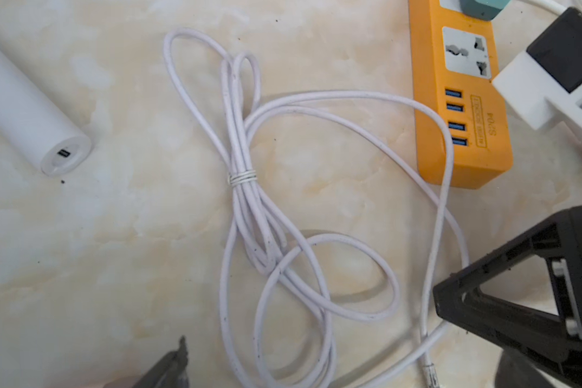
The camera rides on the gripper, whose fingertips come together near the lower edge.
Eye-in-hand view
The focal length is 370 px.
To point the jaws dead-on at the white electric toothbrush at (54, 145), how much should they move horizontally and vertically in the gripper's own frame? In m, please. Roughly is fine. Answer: Left by 0.13 metres, up by 0.02 metres.
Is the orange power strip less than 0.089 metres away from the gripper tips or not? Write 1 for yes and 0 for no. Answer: 0
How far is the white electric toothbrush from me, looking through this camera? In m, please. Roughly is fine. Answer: Approx. 0.17 metres.
